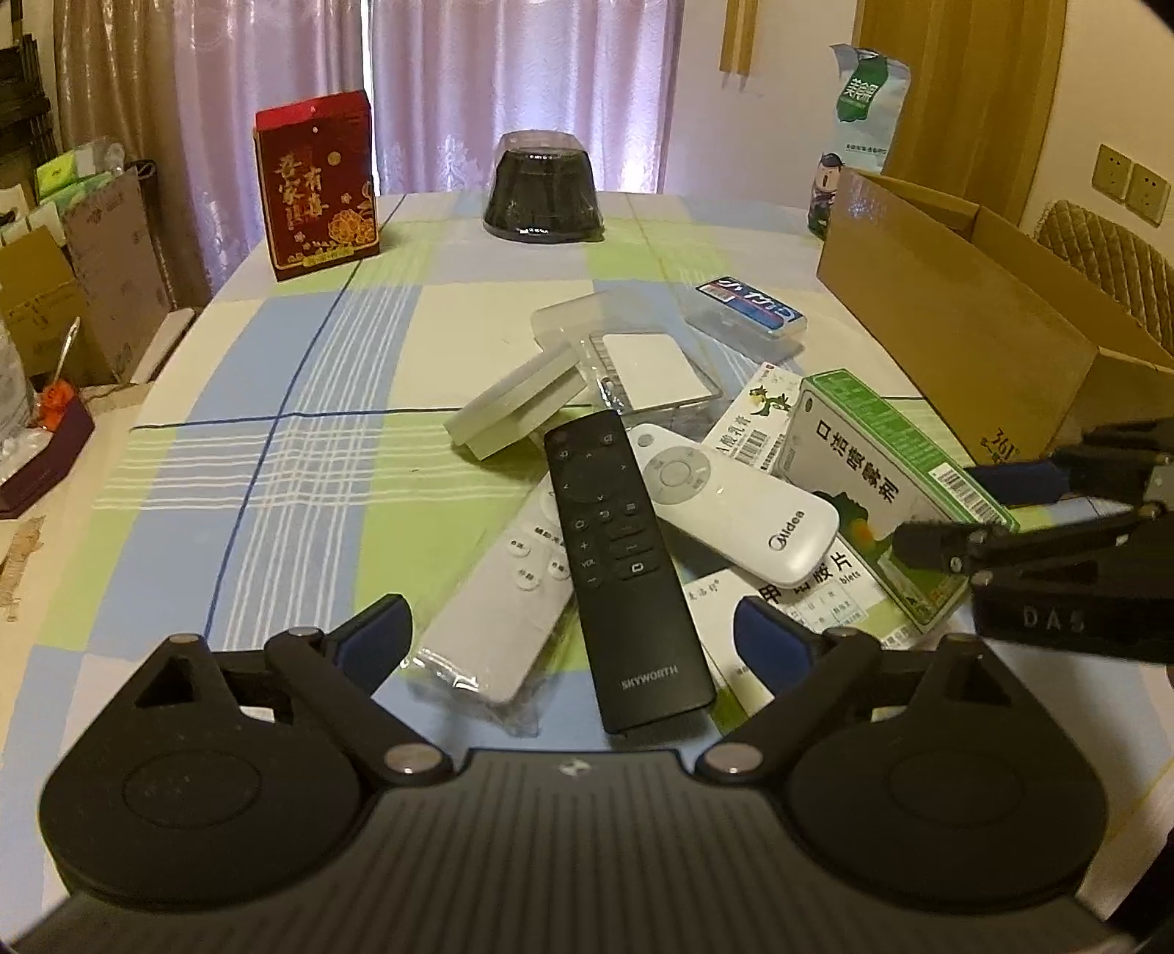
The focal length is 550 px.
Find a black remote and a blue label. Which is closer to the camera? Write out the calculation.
Black remote: at (650, 671), depth ≈ 17.5 cm
Blue label: at (752, 303), depth ≈ 38.5 cm
Comparison: 17.5 < 38.5
Closer: black remote
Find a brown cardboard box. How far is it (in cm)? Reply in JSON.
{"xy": [1021, 352], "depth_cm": 26.0}
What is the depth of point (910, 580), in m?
0.192
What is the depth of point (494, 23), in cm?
106.3
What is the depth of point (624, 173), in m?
1.394
